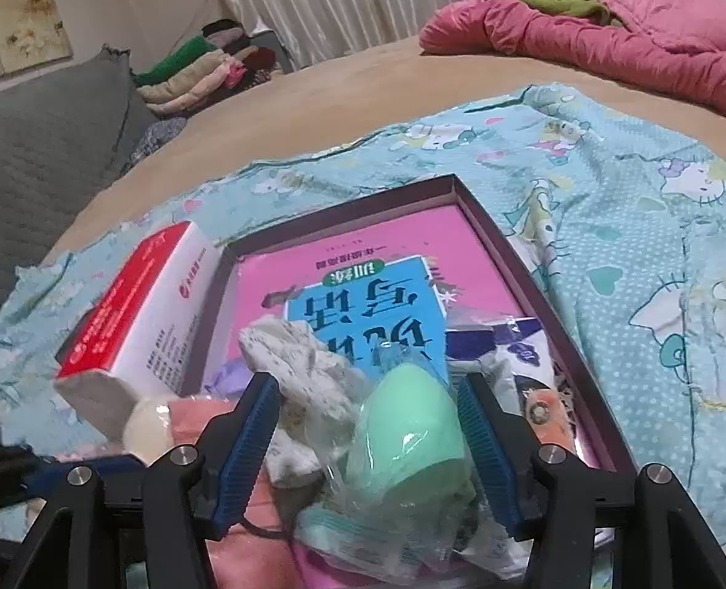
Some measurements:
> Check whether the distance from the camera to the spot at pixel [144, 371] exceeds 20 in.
No
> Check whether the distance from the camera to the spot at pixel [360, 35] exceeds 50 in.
Yes
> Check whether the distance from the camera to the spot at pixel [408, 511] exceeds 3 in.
Yes
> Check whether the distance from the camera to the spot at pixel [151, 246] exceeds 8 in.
Yes
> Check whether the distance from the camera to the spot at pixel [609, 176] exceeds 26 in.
No
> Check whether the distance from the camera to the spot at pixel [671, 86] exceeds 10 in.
Yes
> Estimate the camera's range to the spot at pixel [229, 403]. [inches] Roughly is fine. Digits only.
6
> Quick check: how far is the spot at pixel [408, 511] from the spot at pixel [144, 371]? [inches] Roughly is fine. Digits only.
7
